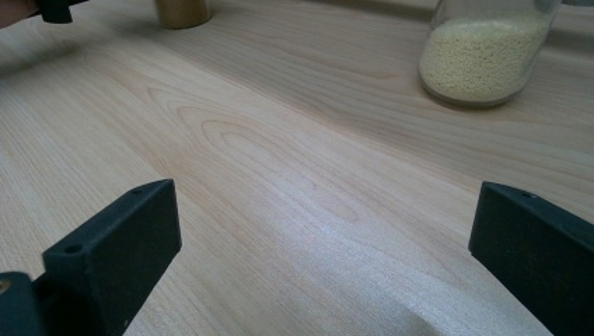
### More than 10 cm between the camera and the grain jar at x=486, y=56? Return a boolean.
true

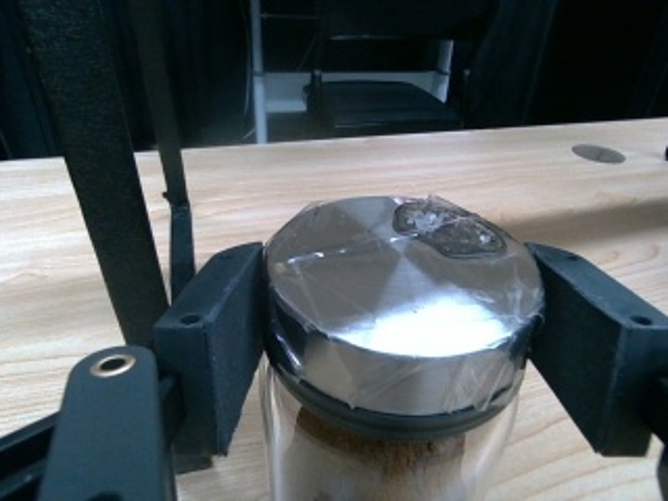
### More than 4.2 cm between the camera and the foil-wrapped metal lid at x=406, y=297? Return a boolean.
true

